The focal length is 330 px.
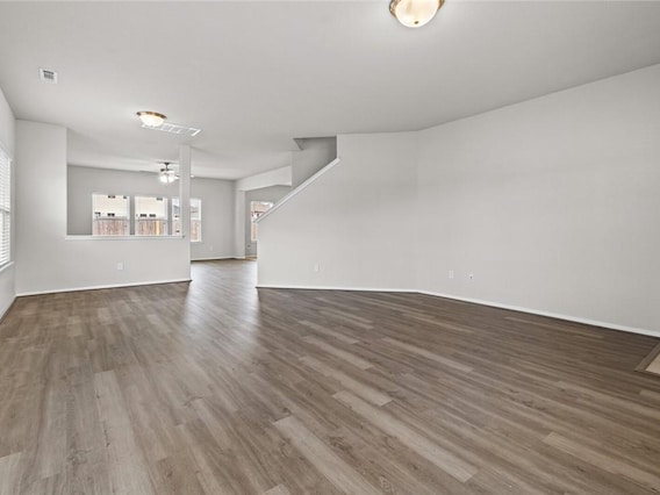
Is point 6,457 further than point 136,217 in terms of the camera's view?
No

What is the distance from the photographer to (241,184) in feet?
35.0

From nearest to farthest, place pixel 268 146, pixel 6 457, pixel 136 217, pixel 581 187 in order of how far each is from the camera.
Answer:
1. pixel 6 457
2. pixel 581 187
3. pixel 268 146
4. pixel 136 217

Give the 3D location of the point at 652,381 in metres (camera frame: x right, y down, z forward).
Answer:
(2.26, 0.94, 2.42)

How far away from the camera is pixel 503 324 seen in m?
3.77

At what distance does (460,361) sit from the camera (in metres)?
2.67

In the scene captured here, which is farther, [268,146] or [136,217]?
[136,217]

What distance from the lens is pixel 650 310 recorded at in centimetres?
347

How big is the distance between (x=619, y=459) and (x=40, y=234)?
22.7 feet

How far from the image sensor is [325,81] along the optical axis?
3635 mm

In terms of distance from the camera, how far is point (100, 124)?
506cm

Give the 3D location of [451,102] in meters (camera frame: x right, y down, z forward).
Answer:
(1.56, -1.86, 4.33)

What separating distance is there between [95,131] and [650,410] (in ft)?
24.2

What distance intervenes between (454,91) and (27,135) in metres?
6.11

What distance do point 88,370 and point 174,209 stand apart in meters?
8.77

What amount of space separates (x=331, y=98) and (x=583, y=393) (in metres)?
3.74

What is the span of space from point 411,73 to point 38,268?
6041mm

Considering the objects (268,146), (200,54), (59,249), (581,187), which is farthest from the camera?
(268,146)

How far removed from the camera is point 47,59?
9.89 feet

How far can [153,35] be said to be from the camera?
8.76ft

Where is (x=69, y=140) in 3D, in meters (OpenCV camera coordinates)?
(-4.81, -1.98, 5.87)

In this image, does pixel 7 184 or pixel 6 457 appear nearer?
pixel 6 457

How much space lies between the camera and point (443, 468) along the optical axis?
148 cm
